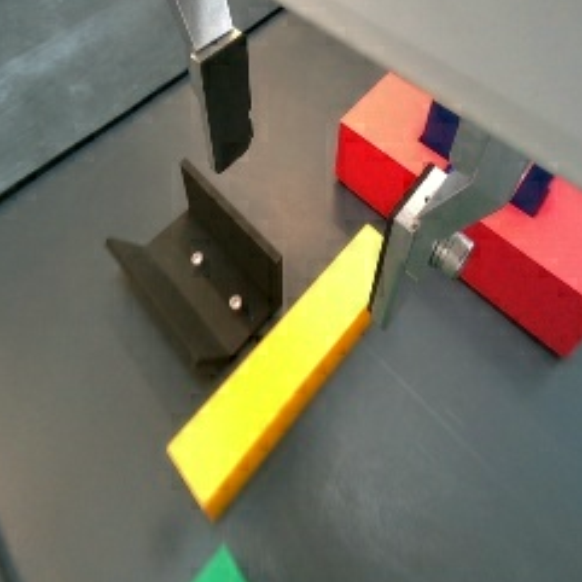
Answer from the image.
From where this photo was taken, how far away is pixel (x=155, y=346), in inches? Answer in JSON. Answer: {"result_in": 11.9}
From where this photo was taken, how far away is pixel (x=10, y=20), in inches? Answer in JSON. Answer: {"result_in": 14.6}
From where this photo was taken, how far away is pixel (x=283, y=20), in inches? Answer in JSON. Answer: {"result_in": 20.7}
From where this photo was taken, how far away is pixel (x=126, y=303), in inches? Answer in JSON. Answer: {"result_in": 12.6}
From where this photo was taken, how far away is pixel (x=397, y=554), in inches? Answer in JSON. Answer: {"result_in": 9.4}
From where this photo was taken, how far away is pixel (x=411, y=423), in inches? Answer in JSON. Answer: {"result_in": 10.9}
